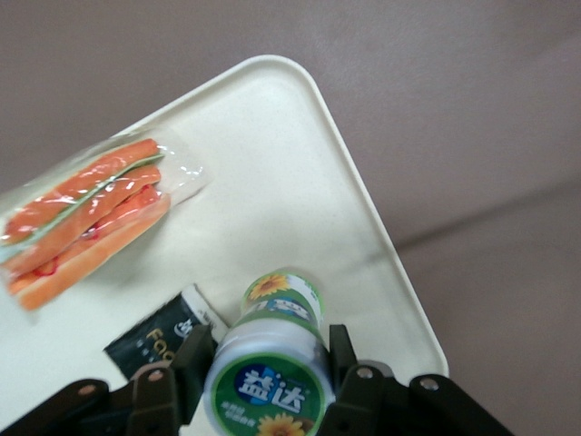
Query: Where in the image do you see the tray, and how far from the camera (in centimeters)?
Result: <300, 155>, 23.5 cm
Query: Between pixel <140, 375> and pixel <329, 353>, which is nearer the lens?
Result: pixel <140, 375>
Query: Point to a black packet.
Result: <150, 341>
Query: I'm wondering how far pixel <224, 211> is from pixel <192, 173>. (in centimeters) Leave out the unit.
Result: 3.4
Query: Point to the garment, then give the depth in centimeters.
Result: Not in the image
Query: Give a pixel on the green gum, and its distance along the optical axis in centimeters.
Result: <270, 359>, 13.4 cm
